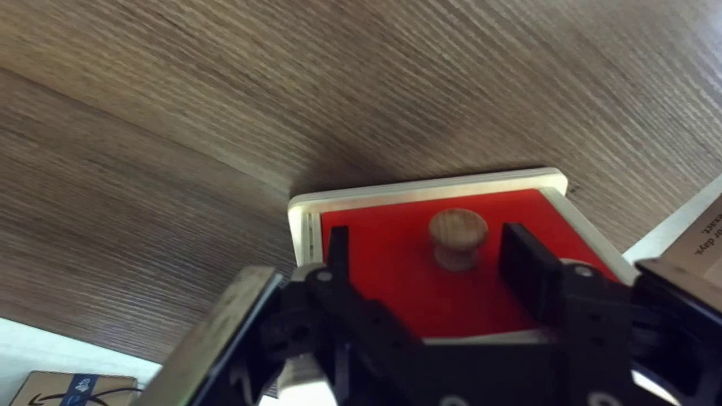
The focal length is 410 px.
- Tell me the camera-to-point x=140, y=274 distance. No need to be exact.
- 24 cm.
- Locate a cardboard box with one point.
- x=53, y=384
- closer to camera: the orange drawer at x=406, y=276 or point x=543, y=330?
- Point x=543, y=330.
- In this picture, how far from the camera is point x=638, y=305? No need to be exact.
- 12 cm.
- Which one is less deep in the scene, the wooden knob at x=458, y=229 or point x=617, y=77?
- The wooden knob at x=458, y=229.
